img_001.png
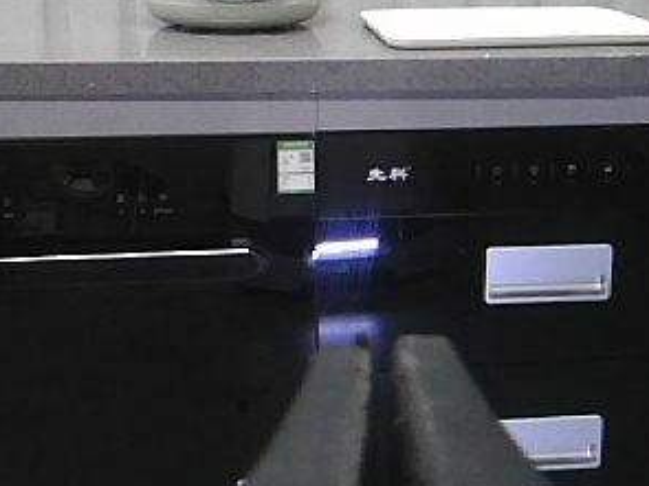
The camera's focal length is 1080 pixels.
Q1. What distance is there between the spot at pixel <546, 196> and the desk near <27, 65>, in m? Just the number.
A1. 0.63

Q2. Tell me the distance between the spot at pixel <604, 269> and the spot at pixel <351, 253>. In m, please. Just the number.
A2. 0.32

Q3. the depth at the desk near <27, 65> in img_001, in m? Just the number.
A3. 1.21

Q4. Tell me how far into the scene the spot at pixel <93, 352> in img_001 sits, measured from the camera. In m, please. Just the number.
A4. 1.33

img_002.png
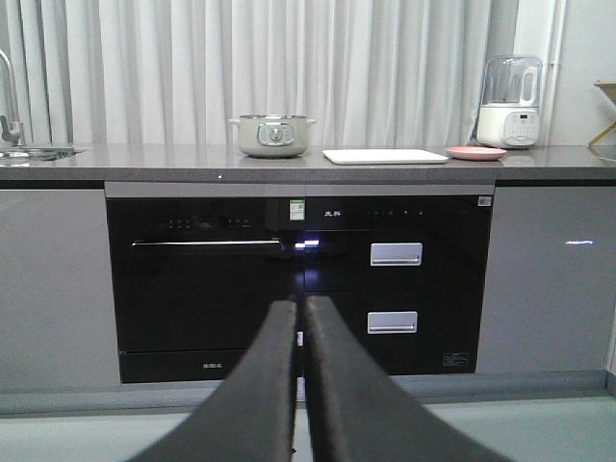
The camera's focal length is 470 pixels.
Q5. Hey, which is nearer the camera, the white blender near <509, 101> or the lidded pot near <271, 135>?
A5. lidded pot

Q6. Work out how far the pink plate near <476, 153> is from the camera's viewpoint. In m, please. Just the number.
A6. 1.55

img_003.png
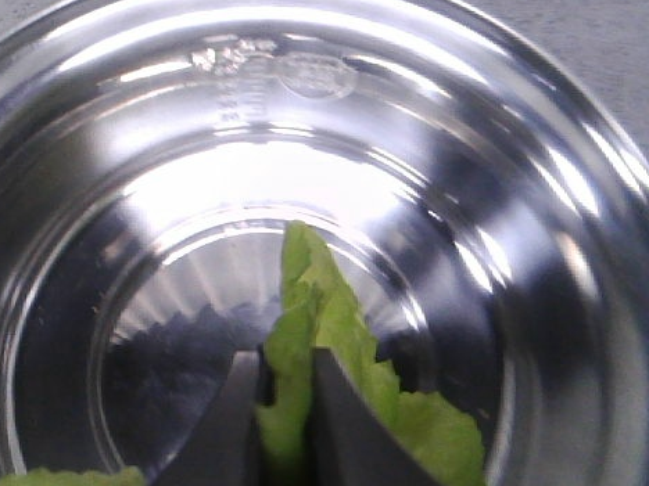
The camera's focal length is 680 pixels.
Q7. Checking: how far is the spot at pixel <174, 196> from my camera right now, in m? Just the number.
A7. 0.24

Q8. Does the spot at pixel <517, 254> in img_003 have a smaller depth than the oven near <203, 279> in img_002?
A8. Yes.

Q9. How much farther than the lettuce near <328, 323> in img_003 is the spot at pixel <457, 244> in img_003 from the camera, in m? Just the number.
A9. 0.11

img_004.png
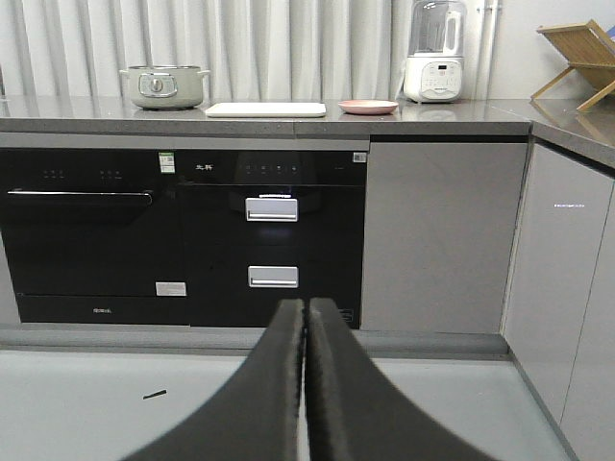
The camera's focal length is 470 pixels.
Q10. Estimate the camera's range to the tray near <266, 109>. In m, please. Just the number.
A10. 1.55

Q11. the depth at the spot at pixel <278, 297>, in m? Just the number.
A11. 1.60

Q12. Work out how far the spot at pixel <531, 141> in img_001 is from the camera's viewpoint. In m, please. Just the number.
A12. 1.29

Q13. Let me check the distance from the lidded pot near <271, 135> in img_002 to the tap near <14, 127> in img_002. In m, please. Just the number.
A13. 0.94

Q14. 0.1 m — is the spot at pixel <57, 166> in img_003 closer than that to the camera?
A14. No.

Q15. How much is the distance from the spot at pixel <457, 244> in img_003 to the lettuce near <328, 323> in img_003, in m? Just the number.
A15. 0.12

